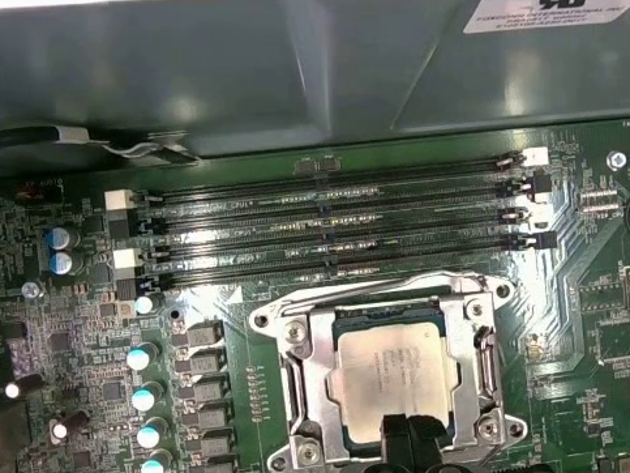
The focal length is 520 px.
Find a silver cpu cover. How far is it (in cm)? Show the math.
Location: (427, 358)
Edges: (283, 390), (497, 361)
Apparent size = √((497 - 283)² + (390 - 361)²) = 216 px
Actual size ≈ 8.2 cm
Depth = focal length · actual size / apparent size = 520 · 8.2 / 216 = 19.7 cm
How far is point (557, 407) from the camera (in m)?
0.207
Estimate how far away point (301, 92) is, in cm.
13.8
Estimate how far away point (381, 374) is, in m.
0.193
